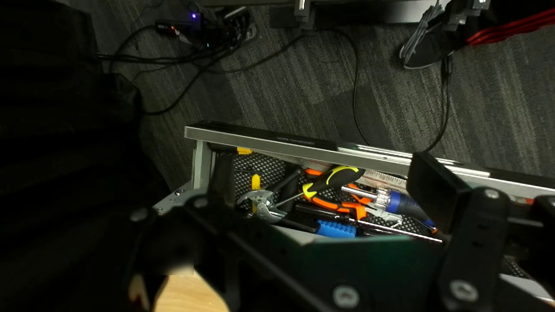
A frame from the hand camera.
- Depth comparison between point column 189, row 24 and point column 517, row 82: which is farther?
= point column 189, row 24
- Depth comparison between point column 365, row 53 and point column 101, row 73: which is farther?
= point column 101, row 73
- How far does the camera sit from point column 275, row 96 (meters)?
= 1.57
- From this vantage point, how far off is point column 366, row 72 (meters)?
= 1.44
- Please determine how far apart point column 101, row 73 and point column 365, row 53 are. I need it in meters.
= 1.37
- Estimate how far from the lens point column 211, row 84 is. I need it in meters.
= 1.65
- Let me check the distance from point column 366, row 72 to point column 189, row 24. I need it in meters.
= 0.87
